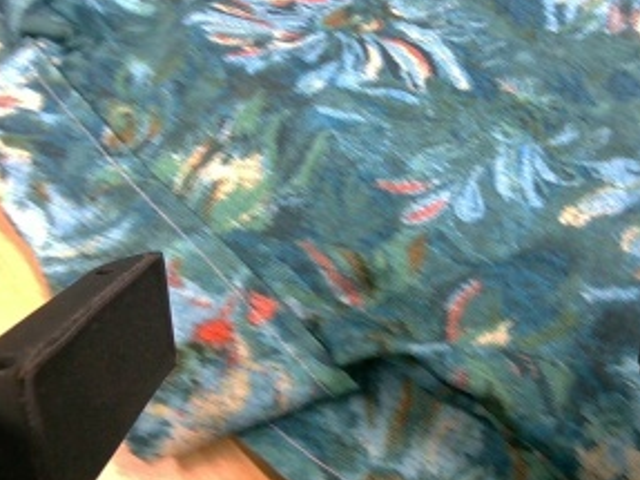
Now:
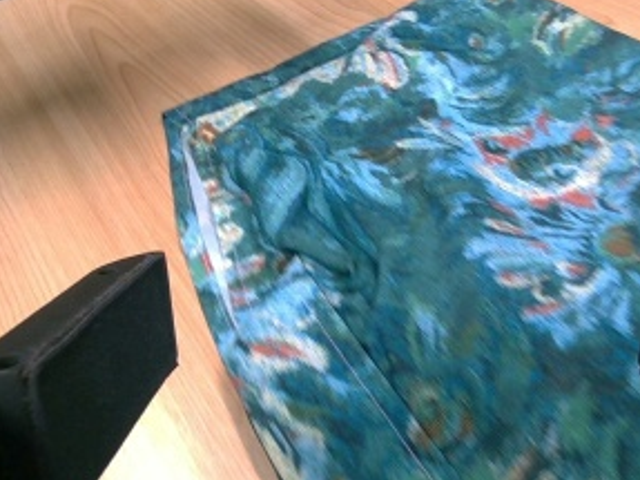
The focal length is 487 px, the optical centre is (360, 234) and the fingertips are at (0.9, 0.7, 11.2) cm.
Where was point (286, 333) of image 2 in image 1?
[8, 89]
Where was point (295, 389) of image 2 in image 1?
[11, 127]
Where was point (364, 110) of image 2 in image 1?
out of view
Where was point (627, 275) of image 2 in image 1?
[332, 34]
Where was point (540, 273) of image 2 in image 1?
[256, 37]
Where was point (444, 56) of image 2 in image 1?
out of view
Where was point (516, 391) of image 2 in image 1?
[200, 101]
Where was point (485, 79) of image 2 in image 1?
out of view
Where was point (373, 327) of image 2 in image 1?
[85, 72]
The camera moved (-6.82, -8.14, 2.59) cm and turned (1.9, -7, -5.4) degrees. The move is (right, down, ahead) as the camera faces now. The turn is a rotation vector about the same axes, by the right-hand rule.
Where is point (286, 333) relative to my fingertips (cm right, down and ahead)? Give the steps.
Same point in image 1: (8, 89)
Lens distortion: small
Without the rotation = (8, 89) rotated by (-1.9, 7, 5.4) degrees = (107, 89)
Shift in y = 89 − 333 = -244 px
Pixels from centre = 89 − 234 = -145 px
Depth = (focal length × move down − pixels from centre × move ahead) ÷ shift = (487 × (-8.14) − (-145) × 2.59) ÷ (-244) = (-3964.18 − (-375.55)) ÷ (-244) = -3588.63 ÷ (-244) = 14.7 cm
Right of the camera = (x − centre x) × depth ÷ focal length = (286 − 360) × 14.7 ÷ 487 = -2.2 cm
Down from the camera = (y − centre y) × depth ÷ focal length = (333 − 234) × 14.7 ÷ 487 = 3.0 cm
Offset = (right, down, depth) − fingertips = (-2.2, 3.0, 14.7) − (0.9, 0.7, 11.2) = (-3.1, 2.3, 3.5) cm
If I closed now, would that point be between the fingertips? no
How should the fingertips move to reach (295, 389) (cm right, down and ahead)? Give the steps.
Same point in image 1: (11, 127)
Lens distortion: small
Without the rotation = (11, 127) rotated by (-1.9, 7, 5.4) degrees = (106, 124)
Shift in y = 124 − 389 = -265 px
Pixels from centre = 124 − 234 = -110 px
Depth = (focal length × move down − pixels from centre × move ahead) ÷ shift = (487 × (-8.14) − (-110) × 2.59) ÷ (-265) = (-3964.18 − (-284.9)) ÷ (-265) = -3679.28 ÷ (-265) = 13.9 cm
Right of the camera = (x − centre x) × depth ÷ focal length = (295 − 360) × 13.9 ÷ 487 = -1.9 cm
Down from the camera = (y − centre y) × depth ÷ focal length = (389 − 234) × 13.9 ÷ 487 = 4.4 cm
Offset = (right, down, depth) − fingertips = (-1.9, 4.4, 13.9) − (0.9, 0.7, 11.2) = (-2.8, 3.7, 2.7) cm
If I closed now, would that point be between the fingertips? no
